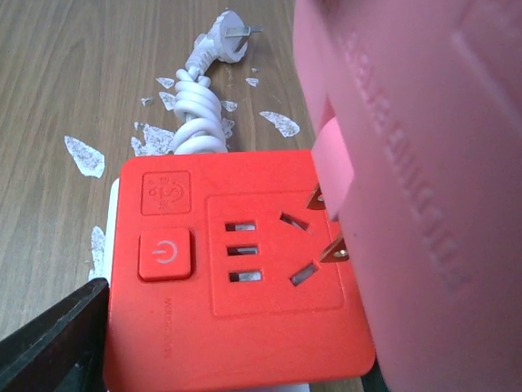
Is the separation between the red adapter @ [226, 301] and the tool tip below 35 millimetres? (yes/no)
yes

